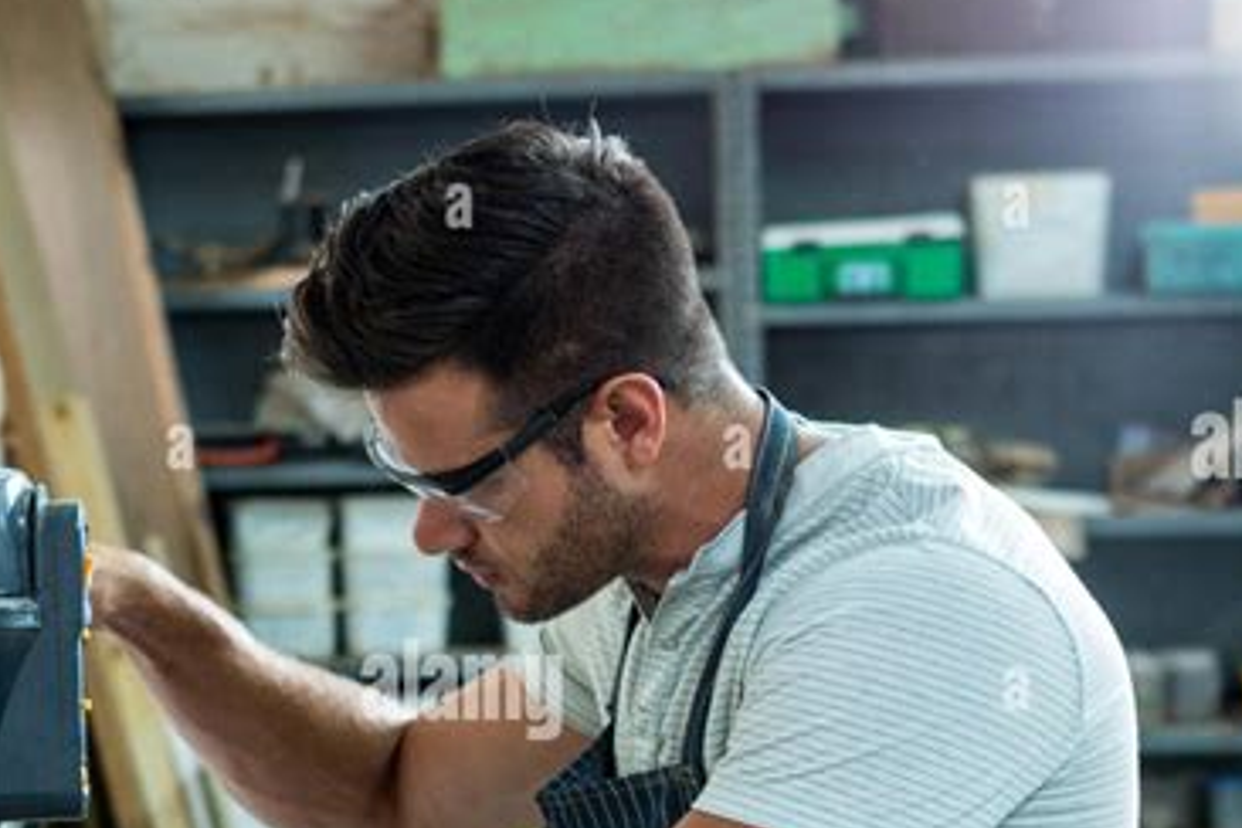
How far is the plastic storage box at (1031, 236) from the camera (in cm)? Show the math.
Edges: (969, 229), (1112, 229)
True span ≈ 24.4 cm
Span in the image = 1112 - 969 = 143 px
Focal length ≈ 2530 px
Distance = focal length * true span / span in the image = 2530 * 24.4 / 143 = 431.7 cm
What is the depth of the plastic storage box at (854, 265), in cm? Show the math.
Edges: (760, 268), (970, 256)
True span ≈ 35.9 cm
Span in the image = sqrt((970 - 760)^2 + (268 - 256)^2) = 210 px
Distance = focal length * true span / span in the image = 2530 * 35.9 / 210 = 432.5 cm
